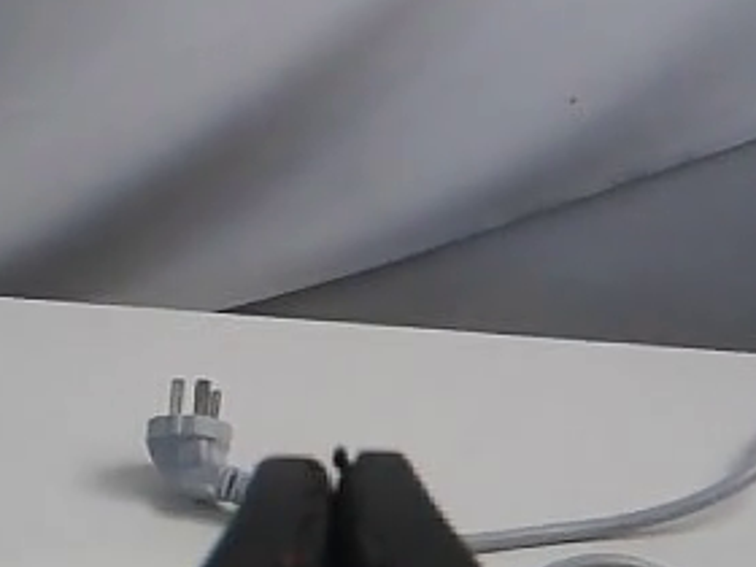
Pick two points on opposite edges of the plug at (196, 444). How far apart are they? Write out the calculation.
True size ≈ 3.4 cm
Edge pixels: (151, 459), (230, 433)
Apparent size = √((230 - 151)² + (459 - 433)²) = 83 px
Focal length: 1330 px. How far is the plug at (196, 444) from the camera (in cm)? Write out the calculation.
Distance = focal length · true size / apparent size = 1330 · 3.4 / 83 = 54.5 cm
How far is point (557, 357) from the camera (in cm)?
69.6
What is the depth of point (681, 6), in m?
0.907
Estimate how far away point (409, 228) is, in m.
0.949
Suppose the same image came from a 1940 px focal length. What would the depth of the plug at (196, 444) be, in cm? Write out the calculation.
Distance = focal length · true size / apparent size = 1940 · 3.4 / 83 = 79.5 cm
